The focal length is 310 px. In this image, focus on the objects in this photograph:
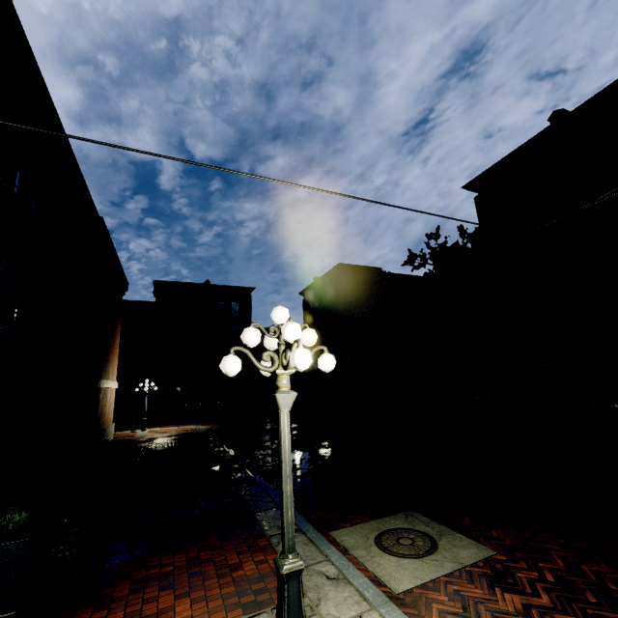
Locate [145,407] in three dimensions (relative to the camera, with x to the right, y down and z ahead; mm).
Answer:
(-12125, 7261, 22891)

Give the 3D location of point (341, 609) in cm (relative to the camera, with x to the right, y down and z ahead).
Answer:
(40, 367, 377)

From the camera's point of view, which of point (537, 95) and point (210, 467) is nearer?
point (210, 467)

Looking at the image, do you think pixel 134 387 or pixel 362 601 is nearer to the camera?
pixel 362 601

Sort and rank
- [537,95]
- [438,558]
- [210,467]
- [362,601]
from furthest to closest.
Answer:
[537,95], [210,467], [438,558], [362,601]

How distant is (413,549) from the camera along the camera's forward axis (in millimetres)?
5211

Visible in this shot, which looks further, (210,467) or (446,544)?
(210,467)

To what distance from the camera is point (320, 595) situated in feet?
13.3

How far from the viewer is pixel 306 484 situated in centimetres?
899

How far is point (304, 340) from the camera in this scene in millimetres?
4016

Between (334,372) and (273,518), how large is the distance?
27.4m

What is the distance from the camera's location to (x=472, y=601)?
3990 mm

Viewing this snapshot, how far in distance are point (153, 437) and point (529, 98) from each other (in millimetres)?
101807

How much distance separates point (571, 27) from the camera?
6494 centimetres

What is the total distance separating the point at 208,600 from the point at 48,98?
1058cm

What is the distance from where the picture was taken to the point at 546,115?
240 feet

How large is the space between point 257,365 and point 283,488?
1.40 m

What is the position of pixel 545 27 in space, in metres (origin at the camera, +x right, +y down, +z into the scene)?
(51.72, -61.66, 67.69)

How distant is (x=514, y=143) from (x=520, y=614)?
335 feet

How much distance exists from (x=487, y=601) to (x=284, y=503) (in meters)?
3.06

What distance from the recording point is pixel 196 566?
16.2 ft

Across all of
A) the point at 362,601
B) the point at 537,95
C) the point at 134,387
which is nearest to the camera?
the point at 362,601

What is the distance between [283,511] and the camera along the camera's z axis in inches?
136
